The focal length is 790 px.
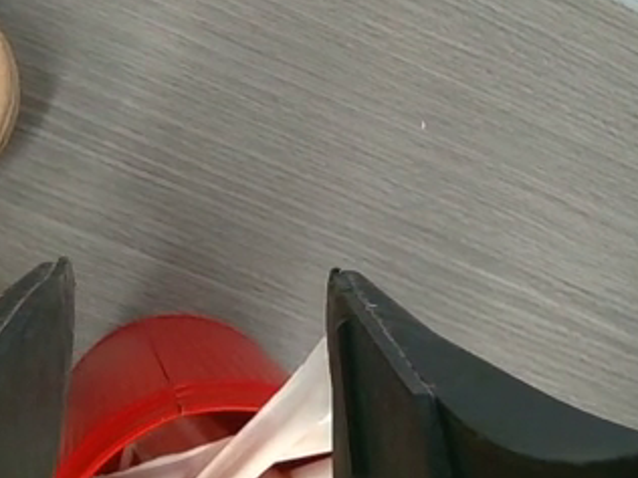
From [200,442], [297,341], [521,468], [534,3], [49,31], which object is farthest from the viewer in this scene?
[534,3]

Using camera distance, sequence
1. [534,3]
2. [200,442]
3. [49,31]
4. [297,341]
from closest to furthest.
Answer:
[200,442], [49,31], [297,341], [534,3]

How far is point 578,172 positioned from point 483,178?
4.9 cm

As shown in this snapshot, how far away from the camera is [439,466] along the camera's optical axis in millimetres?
80

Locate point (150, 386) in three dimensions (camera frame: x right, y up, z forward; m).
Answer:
(-0.047, -0.041, 0.217)

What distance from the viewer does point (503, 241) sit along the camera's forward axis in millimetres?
383

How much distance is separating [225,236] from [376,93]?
0.312 feet

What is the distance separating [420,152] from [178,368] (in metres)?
0.18

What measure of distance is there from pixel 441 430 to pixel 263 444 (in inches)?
4.92

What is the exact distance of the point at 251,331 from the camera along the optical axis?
0.35 m

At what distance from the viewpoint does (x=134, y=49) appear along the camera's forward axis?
331 millimetres

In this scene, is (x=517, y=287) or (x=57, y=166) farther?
(x=517, y=287)

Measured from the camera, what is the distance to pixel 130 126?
331 millimetres

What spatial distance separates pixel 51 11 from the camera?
1.050ft

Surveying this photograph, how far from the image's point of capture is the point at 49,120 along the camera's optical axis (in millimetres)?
321

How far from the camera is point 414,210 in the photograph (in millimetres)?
370

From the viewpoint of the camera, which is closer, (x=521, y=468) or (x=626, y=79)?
(x=521, y=468)

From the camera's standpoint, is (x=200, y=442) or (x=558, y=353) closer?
(x=200, y=442)

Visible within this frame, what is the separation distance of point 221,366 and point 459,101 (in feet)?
0.65

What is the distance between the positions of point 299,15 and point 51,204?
0.453ft

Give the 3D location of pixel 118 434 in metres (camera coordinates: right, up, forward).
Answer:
(-0.052, -0.050, 0.200)

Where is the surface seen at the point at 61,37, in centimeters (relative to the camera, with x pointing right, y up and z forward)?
(-10.9, 8.6, 32.2)

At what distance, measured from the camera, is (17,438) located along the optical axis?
103 millimetres
